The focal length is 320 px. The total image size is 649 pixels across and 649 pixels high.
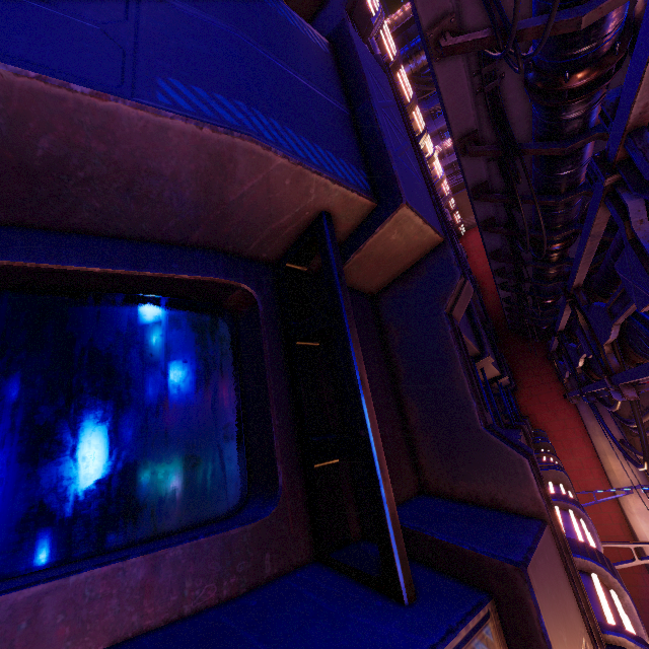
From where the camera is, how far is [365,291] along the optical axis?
2.11 meters

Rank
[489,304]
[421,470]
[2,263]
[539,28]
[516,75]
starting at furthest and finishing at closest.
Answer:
[489,304] → [516,75] → [539,28] → [421,470] → [2,263]

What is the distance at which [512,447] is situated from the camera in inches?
62.2

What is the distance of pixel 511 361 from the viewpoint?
1936 centimetres

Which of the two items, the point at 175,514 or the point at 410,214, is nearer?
the point at 175,514

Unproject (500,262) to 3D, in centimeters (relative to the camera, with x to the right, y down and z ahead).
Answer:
(527, -187, 972)

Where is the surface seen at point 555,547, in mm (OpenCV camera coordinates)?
(986, 951, 1387)

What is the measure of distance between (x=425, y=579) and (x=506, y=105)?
6535 mm

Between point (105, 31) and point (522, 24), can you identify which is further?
point (522, 24)

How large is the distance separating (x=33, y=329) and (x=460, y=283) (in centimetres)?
208

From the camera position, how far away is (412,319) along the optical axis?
1998 millimetres

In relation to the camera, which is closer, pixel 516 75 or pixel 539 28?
pixel 539 28

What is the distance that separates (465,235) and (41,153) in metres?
24.4

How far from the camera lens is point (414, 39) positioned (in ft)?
104

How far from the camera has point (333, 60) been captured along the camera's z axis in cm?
203

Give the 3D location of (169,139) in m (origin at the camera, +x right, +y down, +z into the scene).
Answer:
(-0.55, -0.65, 1.15)

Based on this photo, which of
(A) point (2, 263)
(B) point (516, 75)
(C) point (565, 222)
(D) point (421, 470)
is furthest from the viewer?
(C) point (565, 222)

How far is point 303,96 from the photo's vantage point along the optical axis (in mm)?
1606

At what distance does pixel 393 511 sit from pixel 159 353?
3.85 ft

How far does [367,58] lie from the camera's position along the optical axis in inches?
84.4

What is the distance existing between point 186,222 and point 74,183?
0.39 m

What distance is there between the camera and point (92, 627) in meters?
0.92

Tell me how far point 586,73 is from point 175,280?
17.2 ft
